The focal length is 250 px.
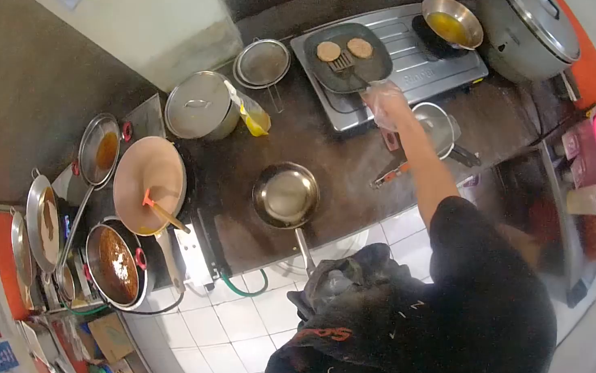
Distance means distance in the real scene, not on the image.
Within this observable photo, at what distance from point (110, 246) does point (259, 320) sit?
1.015 m

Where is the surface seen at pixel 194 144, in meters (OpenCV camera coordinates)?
(-0.390, -0.155, 0.877)

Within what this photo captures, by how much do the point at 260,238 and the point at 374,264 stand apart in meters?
0.387

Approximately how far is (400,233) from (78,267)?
6.132 feet

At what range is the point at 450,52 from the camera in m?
0.692

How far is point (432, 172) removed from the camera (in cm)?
37.9

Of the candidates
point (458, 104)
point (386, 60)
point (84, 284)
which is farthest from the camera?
point (84, 284)

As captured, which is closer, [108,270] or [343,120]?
[343,120]

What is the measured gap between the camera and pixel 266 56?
0.808m

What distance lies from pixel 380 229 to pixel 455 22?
115.9 centimetres

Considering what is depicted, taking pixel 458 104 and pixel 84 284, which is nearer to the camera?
pixel 458 104

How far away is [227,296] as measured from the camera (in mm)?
1465

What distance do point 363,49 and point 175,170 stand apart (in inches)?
27.89

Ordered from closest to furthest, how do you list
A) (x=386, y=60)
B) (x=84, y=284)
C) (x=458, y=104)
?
(x=386, y=60)
(x=458, y=104)
(x=84, y=284)

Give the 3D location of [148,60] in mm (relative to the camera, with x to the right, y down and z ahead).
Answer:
(-557, -456, 715)

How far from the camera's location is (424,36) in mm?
709

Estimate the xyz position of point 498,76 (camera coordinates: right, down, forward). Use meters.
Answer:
(0.823, -0.440, 0.701)

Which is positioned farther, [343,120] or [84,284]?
[84,284]

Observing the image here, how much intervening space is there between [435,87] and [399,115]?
45.0cm

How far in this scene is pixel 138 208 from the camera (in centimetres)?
76.7

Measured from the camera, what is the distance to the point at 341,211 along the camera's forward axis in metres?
0.795

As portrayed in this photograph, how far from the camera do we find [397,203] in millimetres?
794

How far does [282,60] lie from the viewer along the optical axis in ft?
2.635
